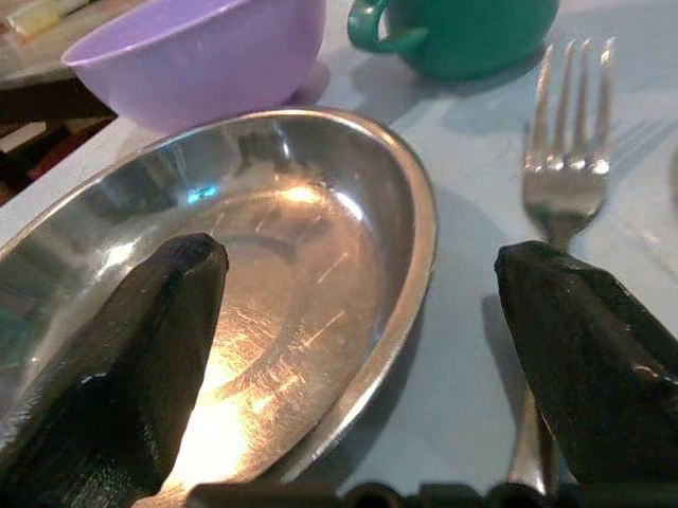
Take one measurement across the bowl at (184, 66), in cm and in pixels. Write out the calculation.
Actual size: about 10.9 cm
Edge pixels: (68, 66), (311, 66)
Apparent size = 311 - 68 = 243 px
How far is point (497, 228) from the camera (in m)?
0.130
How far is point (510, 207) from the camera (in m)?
0.134
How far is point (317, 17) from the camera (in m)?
0.206
